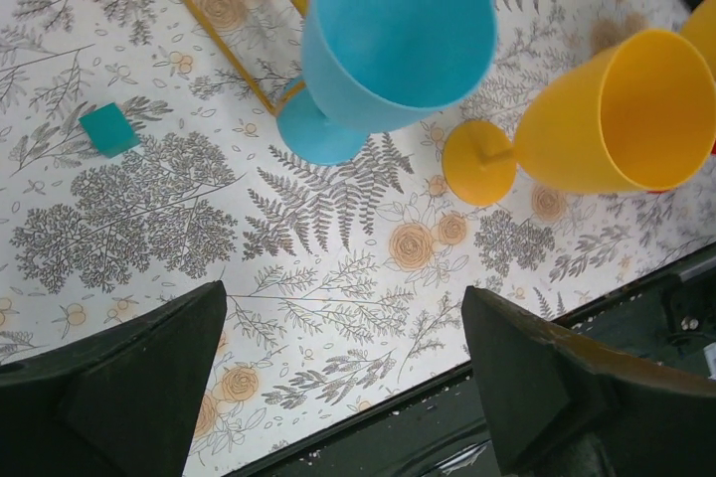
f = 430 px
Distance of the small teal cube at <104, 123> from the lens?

27.5 centimetres.

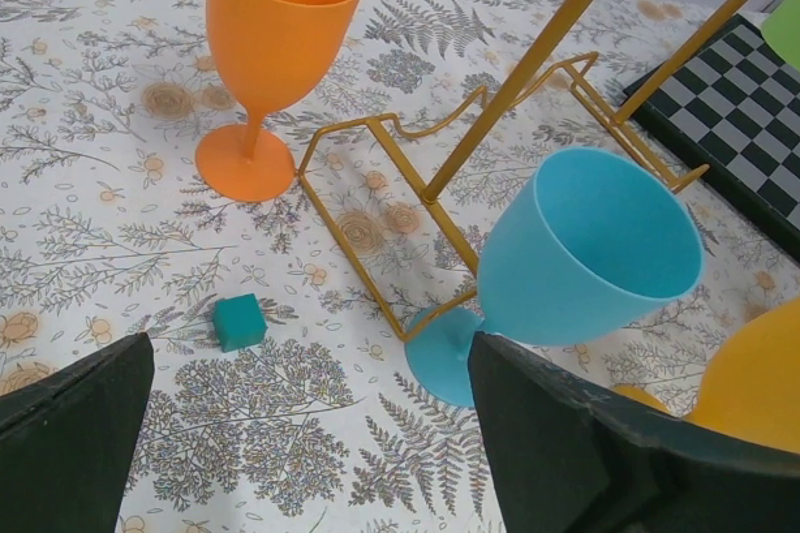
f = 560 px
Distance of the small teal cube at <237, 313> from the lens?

33.7 centimetres.

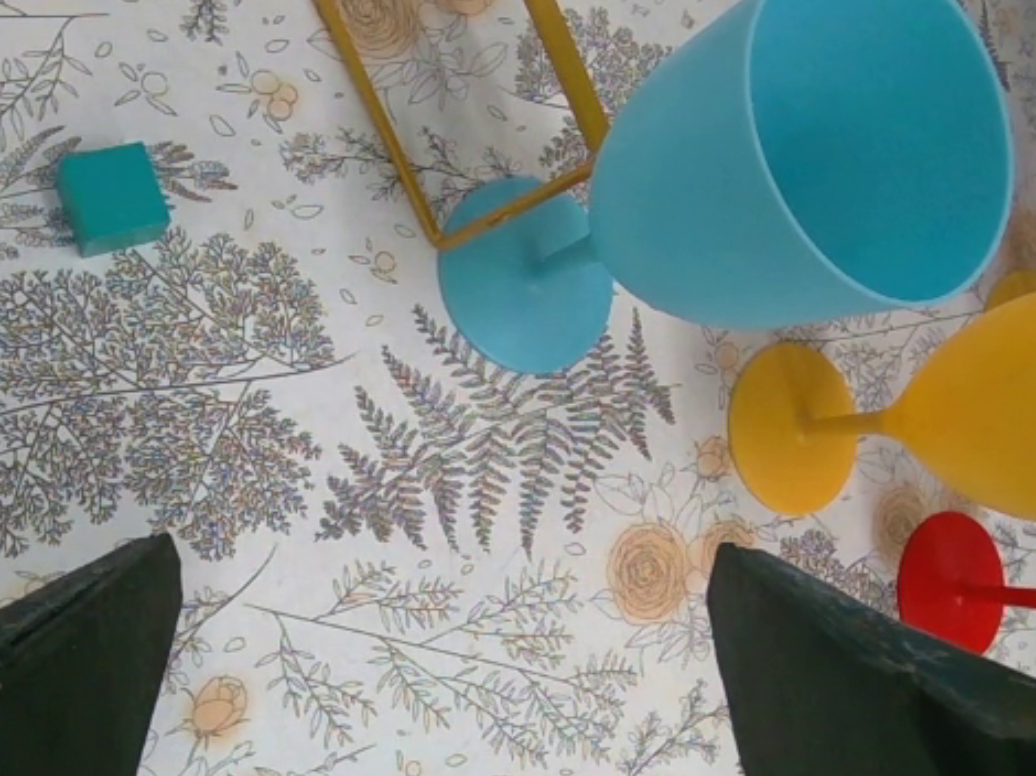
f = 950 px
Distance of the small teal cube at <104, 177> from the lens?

27.4 centimetres.

